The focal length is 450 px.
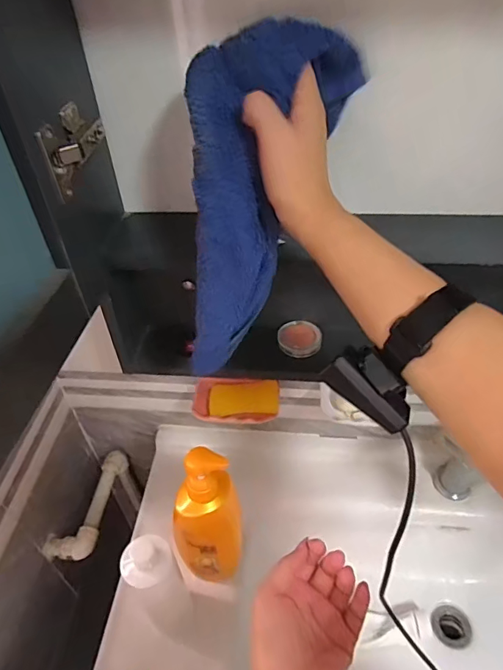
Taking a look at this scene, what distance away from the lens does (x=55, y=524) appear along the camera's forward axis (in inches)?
30.41

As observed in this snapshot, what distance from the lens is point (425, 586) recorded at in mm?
765

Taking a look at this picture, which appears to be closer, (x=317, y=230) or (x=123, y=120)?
(x=317, y=230)

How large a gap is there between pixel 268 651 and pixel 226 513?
0.247 meters

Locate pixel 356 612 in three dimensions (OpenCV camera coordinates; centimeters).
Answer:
(8.8, 23.1, 37.8)

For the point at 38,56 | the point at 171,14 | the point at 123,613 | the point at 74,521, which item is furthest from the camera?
the point at 74,521

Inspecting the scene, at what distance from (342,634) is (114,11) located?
0.580m

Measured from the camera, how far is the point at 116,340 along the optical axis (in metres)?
0.546

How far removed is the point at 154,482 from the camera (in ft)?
2.511

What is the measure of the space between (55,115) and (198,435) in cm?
55.8

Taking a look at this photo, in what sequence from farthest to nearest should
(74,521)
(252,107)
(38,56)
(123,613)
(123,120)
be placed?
(74,521) > (123,613) > (123,120) > (38,56) > (252,107)

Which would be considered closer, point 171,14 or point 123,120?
point 171,14

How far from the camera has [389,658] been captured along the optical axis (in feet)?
2.145

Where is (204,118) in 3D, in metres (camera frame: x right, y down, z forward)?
(-0.034, -0.160, 0.335)

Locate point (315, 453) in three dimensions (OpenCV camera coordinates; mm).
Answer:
(112, 206, 792)

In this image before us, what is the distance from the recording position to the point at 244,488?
780 mm

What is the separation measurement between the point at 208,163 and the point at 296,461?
1.906 feet

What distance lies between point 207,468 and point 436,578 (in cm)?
52.0

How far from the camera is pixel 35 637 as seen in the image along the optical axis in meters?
0.731

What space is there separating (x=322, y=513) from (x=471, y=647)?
0.297 m

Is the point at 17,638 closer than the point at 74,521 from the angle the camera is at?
Yes

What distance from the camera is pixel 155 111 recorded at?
0.475 m

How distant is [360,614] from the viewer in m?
0.378
